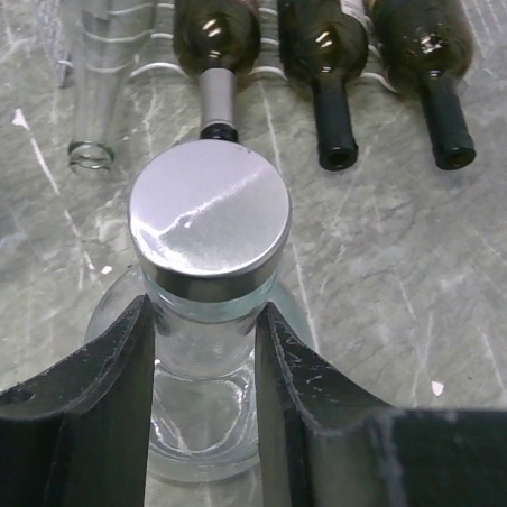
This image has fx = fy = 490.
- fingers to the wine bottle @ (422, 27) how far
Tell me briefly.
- approx 360 mm
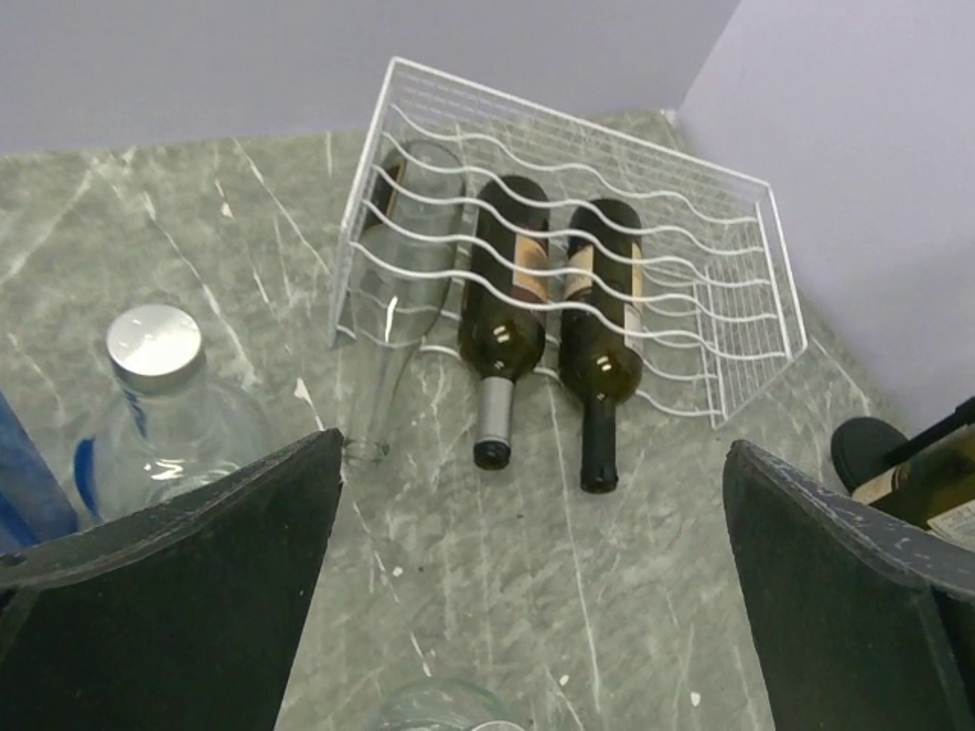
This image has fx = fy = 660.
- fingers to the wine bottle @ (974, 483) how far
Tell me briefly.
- approx 442 mm
